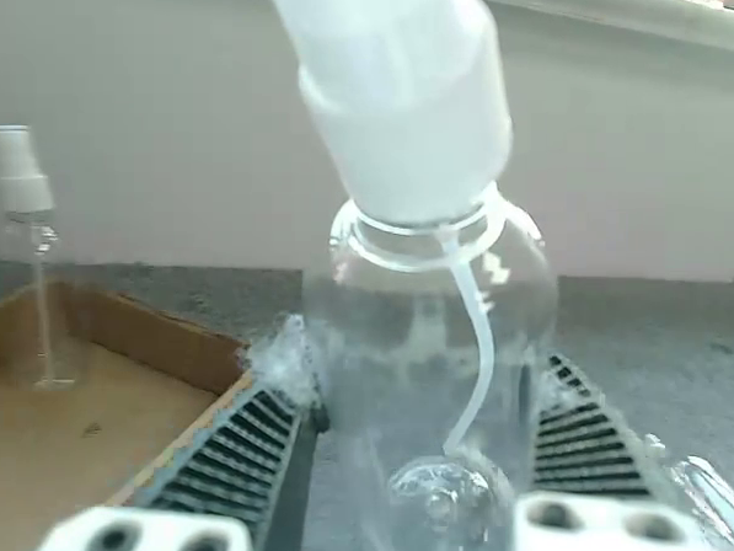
* **distance from camera to pixel <713, 482>:** 323 mm
* **pixel <615, 299> camera range:** 523 mm
* **pixel <258, 193> ↔ pixel <470, 372> distance:** 376 mm
* **estimated depth of pixel <97, 241>:** 438 mm
* **pixel <81, 385> camera distance:** 317 mm
* **sensor-to-pixel <470, 372> distance:** 102 mm
